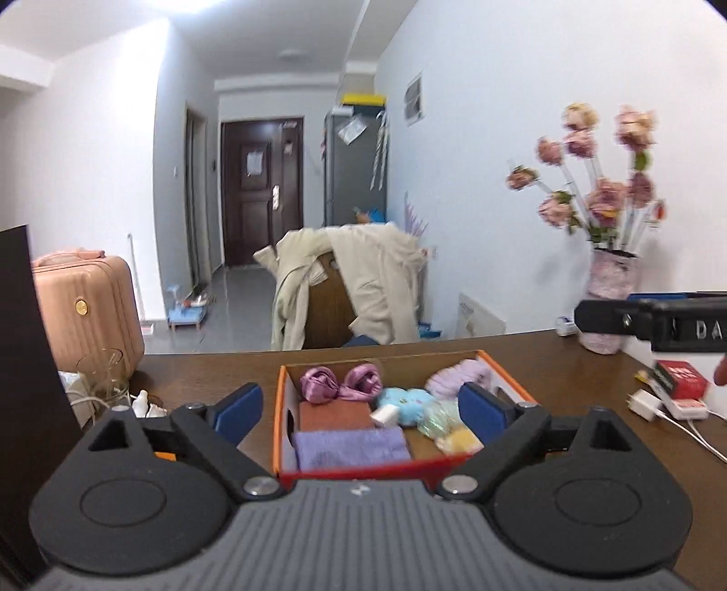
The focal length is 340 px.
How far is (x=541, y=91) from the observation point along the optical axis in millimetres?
851

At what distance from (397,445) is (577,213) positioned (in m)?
0.72

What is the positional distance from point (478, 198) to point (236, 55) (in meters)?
3.33

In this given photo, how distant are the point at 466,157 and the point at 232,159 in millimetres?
3777

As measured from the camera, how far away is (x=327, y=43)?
2.78 meters

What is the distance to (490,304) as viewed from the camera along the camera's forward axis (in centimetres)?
138.5

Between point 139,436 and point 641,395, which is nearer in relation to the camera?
point 139,436

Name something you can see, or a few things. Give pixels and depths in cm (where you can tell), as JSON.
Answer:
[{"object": "brown table", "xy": [204, 377], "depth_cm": 58.0}, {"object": "brown cloth", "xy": [336, 416], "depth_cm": 44.1}, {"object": "blue plush toy", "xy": [406, 402], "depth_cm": 46.5}, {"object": "lavender towel", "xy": [350, 447], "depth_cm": 37.7}, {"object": "coat-draped chair", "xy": [341, 293], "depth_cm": 120.1}, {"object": "glass", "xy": [102, 372]}]

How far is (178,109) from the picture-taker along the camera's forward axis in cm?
250.9

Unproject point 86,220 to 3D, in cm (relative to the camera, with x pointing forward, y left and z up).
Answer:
(211.1, 235.2, 70.2)

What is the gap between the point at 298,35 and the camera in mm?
2544

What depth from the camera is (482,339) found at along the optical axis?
29.80 inches

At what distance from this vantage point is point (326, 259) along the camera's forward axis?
3.900 feet

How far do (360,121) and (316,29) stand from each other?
110.1 cm

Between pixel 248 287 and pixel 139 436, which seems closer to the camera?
pixel 139 436

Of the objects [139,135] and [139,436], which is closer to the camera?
[139,436]

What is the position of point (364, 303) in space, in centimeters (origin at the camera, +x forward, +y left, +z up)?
(118.9, -0.7, 0.1)

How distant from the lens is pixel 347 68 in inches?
121.68
